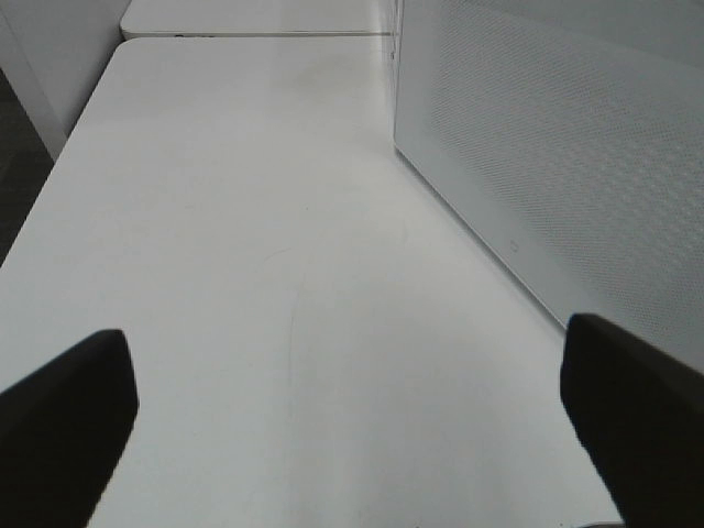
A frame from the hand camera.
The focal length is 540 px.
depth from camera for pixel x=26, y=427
8.4 cm

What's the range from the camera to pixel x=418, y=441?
34.8 cm

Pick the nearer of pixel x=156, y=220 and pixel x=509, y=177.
pixel x=509, y=177

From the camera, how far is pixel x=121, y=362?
11.5 cm

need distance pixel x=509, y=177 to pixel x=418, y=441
19.1 cm

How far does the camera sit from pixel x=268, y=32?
69.5 cm

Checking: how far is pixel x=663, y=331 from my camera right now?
31.1 cm

